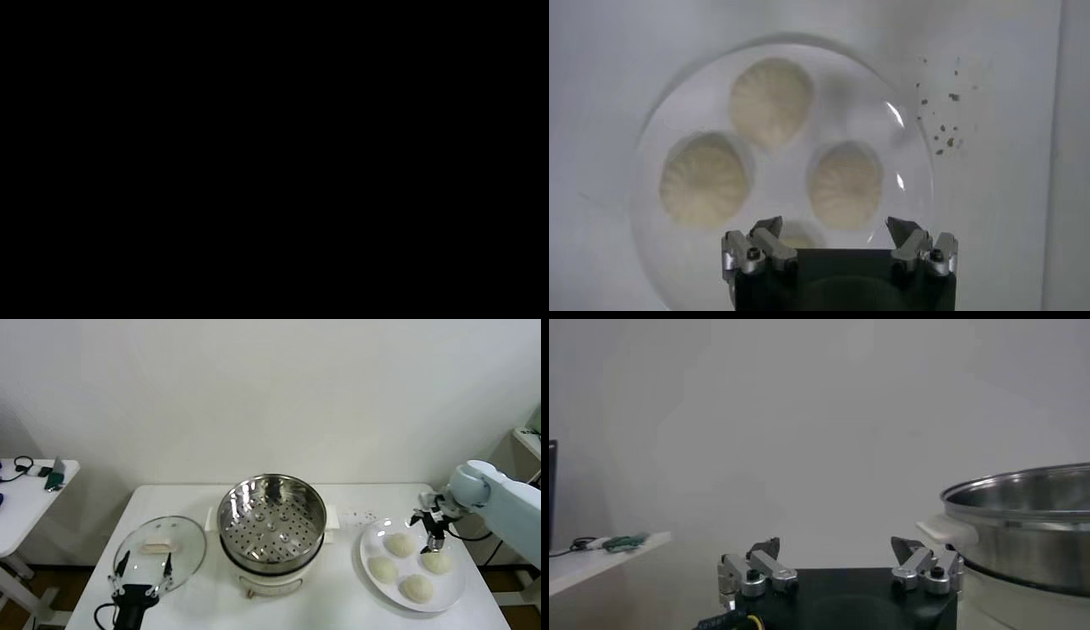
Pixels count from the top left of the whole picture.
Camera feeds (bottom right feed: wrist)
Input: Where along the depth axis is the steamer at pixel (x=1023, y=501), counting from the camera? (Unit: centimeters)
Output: 44.7 cm.
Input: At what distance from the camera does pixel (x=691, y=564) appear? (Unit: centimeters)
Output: 71.7 cm.
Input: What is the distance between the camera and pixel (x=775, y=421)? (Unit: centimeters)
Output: 67.4 cm.
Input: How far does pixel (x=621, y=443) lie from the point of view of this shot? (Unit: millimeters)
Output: 721 mm.
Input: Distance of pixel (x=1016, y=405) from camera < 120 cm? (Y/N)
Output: Y.
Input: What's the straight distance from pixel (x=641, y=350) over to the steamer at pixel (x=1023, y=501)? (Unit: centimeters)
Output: 89.8 cm.
